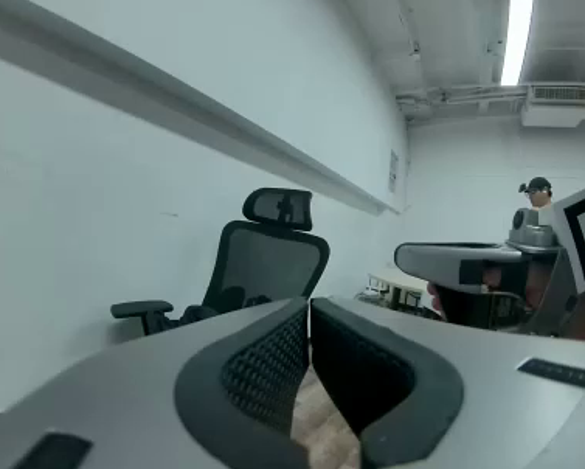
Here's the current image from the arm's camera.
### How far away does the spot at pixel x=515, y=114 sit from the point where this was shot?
95.6 inches.

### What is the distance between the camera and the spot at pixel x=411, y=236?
135.9 inches.

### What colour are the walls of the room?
White

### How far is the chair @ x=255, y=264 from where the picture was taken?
38.2 inches.

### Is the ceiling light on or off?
The ceiling light is on.

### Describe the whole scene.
The view looks past a gripper with dark textured fingers into a room with plain walls and a strip light on the ceiling. An office chair with a headrest and armrests stands near the wall on the left. On the right, a person wearing a cap is partly visible behind a grey device, with some cluttered furniture nearby.

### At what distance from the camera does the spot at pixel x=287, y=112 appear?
44.6 inches.

